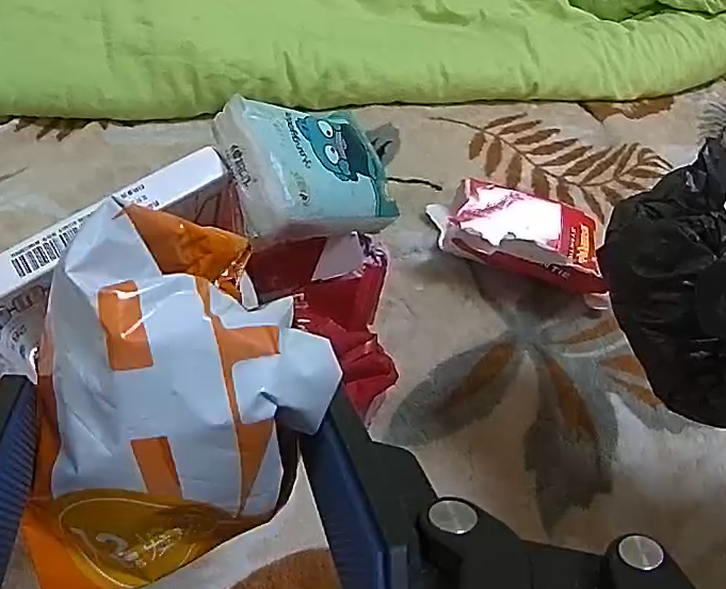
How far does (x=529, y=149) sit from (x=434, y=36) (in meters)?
0.128

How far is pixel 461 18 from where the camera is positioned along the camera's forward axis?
1.646 feet

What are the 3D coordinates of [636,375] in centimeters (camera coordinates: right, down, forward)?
(11.9, 3.6, 26.3)

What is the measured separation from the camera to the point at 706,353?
159 millimetres

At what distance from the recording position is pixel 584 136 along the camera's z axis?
1.477 ft

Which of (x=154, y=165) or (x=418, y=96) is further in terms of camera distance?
(x=418, y=96)

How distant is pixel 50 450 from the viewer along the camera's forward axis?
9.8 centimetres

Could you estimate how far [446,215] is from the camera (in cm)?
33.4

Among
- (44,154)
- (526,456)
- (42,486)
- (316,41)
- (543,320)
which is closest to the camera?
(42,486)

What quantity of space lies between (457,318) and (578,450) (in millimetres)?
83

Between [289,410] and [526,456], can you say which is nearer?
[289,410]

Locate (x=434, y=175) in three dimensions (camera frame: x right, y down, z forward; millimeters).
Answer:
(44, -70, 390)

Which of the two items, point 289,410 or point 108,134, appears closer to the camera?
point 289,410

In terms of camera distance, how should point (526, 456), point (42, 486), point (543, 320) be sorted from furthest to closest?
point (543, 320)
point (526, 456)
point (42, 486)

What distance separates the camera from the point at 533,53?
1.601ft

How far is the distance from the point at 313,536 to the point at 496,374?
10.3cm

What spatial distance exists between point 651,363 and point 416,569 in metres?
0.125

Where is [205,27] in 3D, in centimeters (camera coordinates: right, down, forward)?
(-10.6, -19.0, 42.7)

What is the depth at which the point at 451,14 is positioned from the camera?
1.644 ft

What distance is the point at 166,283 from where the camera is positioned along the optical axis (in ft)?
0.308

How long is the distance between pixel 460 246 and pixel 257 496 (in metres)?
0.217

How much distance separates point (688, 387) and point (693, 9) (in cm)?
55.9

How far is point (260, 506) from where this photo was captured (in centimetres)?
10.1
